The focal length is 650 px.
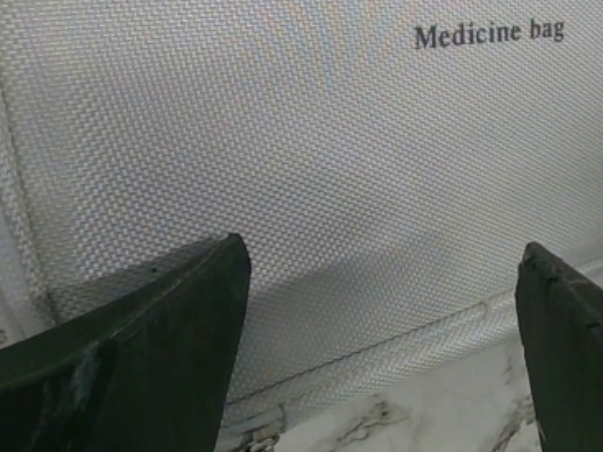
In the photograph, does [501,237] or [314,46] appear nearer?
[314,46]

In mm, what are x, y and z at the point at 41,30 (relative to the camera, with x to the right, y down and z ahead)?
(-49, -38, 129)

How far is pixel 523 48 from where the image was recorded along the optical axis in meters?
0.17

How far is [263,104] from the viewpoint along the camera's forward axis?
5.87 inches

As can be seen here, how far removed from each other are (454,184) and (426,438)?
169mm

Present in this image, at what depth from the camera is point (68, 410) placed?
79 millimetres

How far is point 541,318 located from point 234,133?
7.8cm

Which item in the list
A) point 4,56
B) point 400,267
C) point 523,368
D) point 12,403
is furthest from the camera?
point 523,368

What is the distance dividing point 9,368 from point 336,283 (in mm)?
93

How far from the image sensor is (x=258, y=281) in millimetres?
156

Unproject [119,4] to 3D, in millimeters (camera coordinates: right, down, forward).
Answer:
(-37, -45, 133)

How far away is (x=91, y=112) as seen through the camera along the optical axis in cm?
13.5

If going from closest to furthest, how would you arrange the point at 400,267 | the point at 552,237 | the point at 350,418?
the point at 400,267 < the point at 552,237 < the point at 350,418

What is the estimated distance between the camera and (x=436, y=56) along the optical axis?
0.16 meters

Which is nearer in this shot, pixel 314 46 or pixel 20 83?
pixel 20 83

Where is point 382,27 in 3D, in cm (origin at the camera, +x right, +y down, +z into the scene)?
(2.0, -4.9, 15.6)

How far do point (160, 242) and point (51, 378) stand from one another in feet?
0.23

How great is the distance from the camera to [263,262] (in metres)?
0.16

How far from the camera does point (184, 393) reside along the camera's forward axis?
4.61 inches

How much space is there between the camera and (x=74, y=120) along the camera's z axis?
0.441 feet

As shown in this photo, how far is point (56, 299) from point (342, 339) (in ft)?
0.22

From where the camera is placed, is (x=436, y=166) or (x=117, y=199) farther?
(x=436, y=166)

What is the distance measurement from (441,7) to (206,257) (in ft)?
0.29
